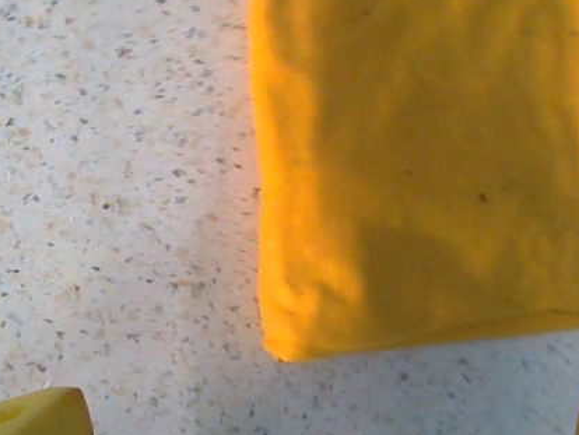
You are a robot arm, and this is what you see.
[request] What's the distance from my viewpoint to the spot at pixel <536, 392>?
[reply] 26.3 centimetres
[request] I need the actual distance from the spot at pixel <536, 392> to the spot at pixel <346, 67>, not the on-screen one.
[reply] 18.4 centimetres
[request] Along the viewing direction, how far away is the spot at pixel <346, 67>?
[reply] 20.4 centimetres
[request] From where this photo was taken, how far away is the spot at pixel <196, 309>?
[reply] 20.7 centimetres
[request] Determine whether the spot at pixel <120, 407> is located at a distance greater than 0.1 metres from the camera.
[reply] yep
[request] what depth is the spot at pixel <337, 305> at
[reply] 19.6 centimetres
